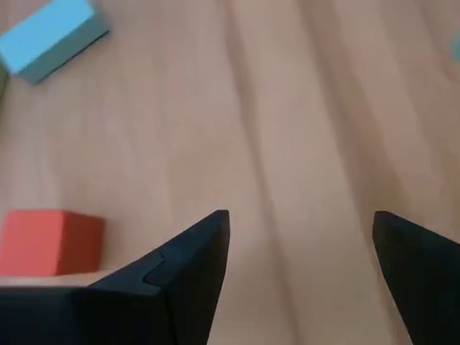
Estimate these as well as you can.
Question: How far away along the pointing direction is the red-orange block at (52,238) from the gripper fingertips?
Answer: 2.2 centimeters

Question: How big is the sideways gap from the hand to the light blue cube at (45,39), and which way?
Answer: left by 14.5 centimeters

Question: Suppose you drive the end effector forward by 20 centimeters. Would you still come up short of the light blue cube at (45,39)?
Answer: no

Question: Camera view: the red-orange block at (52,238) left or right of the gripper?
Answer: left

